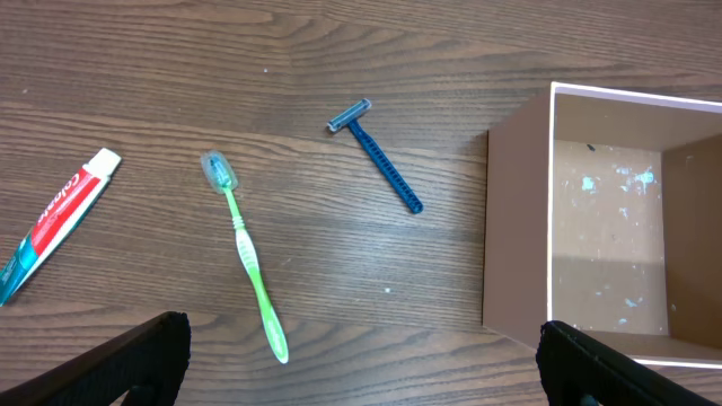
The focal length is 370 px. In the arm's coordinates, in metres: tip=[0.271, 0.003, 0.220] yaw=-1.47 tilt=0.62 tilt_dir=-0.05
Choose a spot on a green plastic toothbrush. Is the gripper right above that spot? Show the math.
Green plastic toothbrush: pixel (217, 167)
Going straight down, the gripper lands at: (333, 282)
Error right in the image ≈ -0.098 m
Error up in the image ≈ 0.094 m
Image right, in the arm's axes = (cos(yaw), sin(yaw)) = (cos(-1.47), sin(-1.47)) = (0.101, -0.995)
Image up, in the arm's axes = (-sin(yaw), cos(yaw)) = (0.995, 0.101)
Move = error right × image right + error up × image up = -0.098 × (0.101, -0.995) + 0.094 × (0.995, 0.101) = (0.084, 0.107) m
Target = tip + move = (0.271, 0.003) + (0.084, 0.107) = (0.355, 0.110) m
Distance to move = √(0.084² + 0.107²) = 0.136 m
Lined up (within 0.02 m)? 0.136 ≥ 0.02, so no
